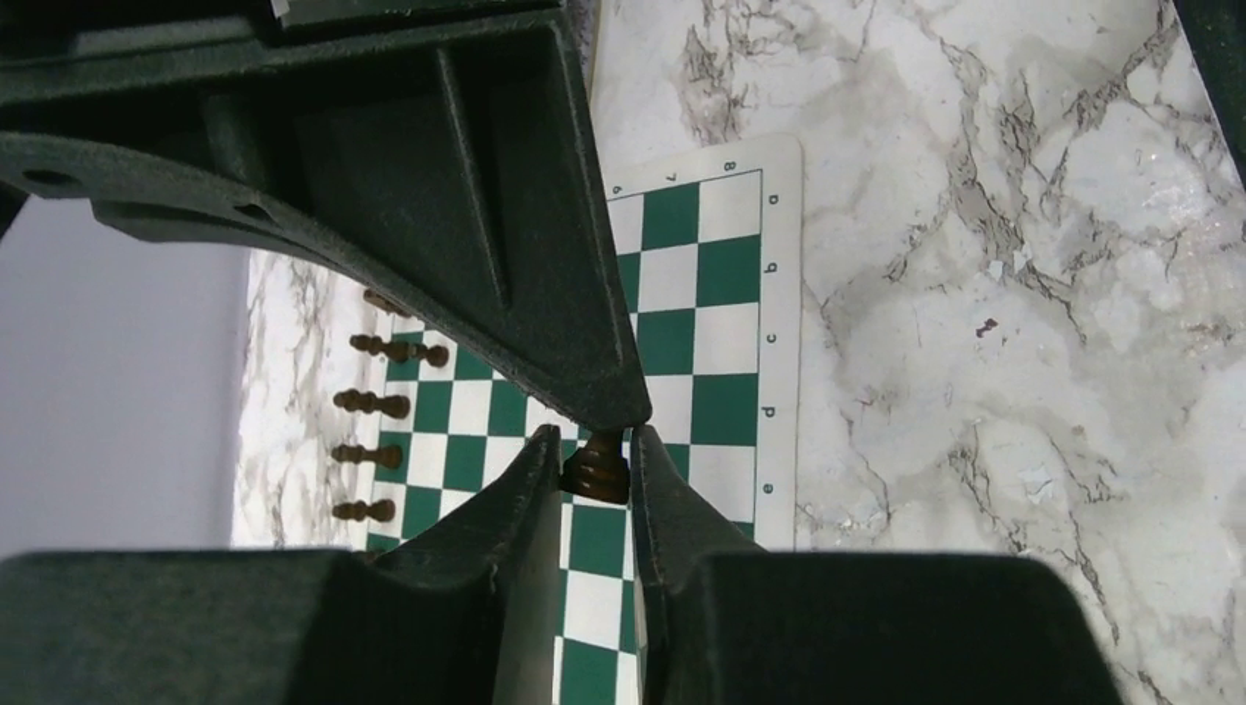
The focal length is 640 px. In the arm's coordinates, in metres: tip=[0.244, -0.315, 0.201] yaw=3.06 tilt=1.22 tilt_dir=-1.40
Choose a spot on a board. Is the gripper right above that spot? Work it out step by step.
Board: at (703, 204)
Going straight down, the gripper lands at: (828, 486)
Error right in the image ≈ -0.053 m
Error up in the image ≈ 0.159 m
Image right, in the arm's axes = (cos(yaw), sin(yaw)) = (cos(3.06), sin(3.06)) = (-0.997, 0.082)
Image up, in the arm's axes = (-sin(yaw), cos(yaw)) = (-0.082, -0.997)
Move = error right × image right + error up × image up = -0.053 × (-0.997, 0.082) + 0.159 × (-0.082, -0.997) = (0.040, -0.163) m
New position = tip + move = (0.244, -0.315) + (0.040, -0.163) = (0.284, -0.478) m
Length of the move = √(0.040² + (-0.163)²) = 0.168 m
Lined up (within 0.02 m)? 0.168 ≥ 0.02, so no
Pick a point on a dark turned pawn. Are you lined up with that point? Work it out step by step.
Dark turned pawn: at (351, 400)
Going straight down, the gripper lands at: (828, 486)
Error right in the image ≈ -0.295 m
Error up in the image ≈ 0.067 m
Image right, in the arm's axes = (cos(yaw), sin(yaw)) = (cos(3.06), sin(3.06)) = (-0.997, 0.082)
Image up, in the arm's axes = (-sin(yaw), cos(yaw)) = (-0.082, -0.997)
Move = error right × image right + error up × image up = -0.295 × (-0.997, 0.082) + 0.067 × (-0.082, -0.997) = (0.289, -0.091) m
New position = tip + move = (0.244, -0.315) + (0.289, -0.091) = (0.533, -0.406) m
Length of the move = √(0.289² + (-0.091)²) = 0.303 m
Lined up (within 0.02 m)? 0.303 ≥ 0.02, so no
